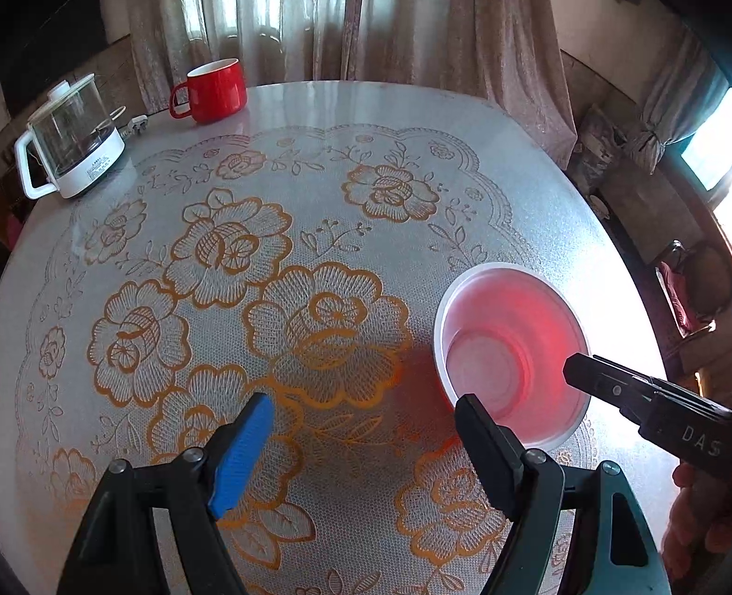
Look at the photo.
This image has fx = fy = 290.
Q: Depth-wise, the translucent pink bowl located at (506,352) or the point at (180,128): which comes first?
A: The translucent pink bowl located at (506,352).
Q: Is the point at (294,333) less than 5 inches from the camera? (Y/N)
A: N.
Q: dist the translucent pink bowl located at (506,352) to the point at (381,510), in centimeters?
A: 14.2 centimeters.
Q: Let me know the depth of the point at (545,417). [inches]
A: 5.7 inches.
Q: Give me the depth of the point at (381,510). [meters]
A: 0.138 meters.
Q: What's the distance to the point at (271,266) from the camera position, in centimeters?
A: 21.2 centimeters.
